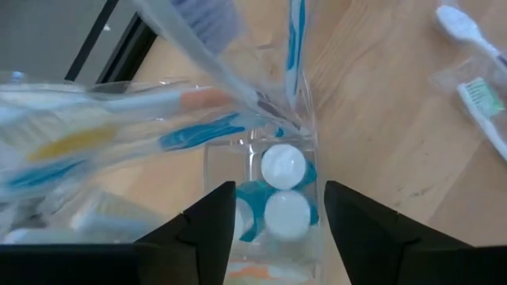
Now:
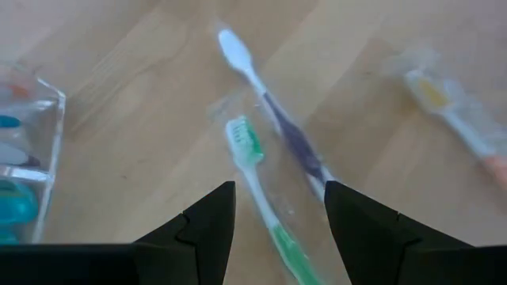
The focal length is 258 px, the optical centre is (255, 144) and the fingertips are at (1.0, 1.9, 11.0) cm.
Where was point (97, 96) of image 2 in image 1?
[328, 82]
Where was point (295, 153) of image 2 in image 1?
out of view
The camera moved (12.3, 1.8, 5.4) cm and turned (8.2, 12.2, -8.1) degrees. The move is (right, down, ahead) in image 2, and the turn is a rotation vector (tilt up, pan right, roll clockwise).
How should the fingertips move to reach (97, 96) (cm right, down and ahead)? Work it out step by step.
Match in image 1: (328, 82)
Lens distortion: small
With the camera's turn undone = (328, 82) rotated by (-8.2, -12.2, 8.1) degrees = (275, 128)
Disparity in x = 275 - 97 = 178 px
Pixels from centre = 275 - 255 = 20 px
Depth = (focal length * move right - pixels from centre * move ahead) / disparity = (258 * 12.3 - 20 * 5.4) / 178 = (3173.4 - 108) / 178 = 3065.4 / 178 = 17.2 cm
Right of the camera: about -10.7 cm
Down from the camera: about -3.2 cm
Offset = (right, down, depth) - fingertips = (-10.7, -3.2, 17.2) - (1.0, 1.9, 11.0) = (-11.7, -5.1, 6.2) cm
Is that point where the fingertips would close? no
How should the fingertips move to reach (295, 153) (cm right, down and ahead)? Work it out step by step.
Match in image 1: out of view, so can't triangulate
Depth by eye: about 14.8 cm
Right of the camera = (x - centre x) * depth / focal length = (295 - 255) * 14.8 / 258 = 2.3 cm
Down from the camera = (y - centre y) * depth / focal length = (153 - 144) * 14.8 / 258 = 0.5 cm
Offset = (right, down, depth) - fingertips = (2.3, 0.5, 14.8) - (1.0, 1.9, 11.0) = (1.3, -1.4, 3.8) cm
Is that point where the fingertips would close? no
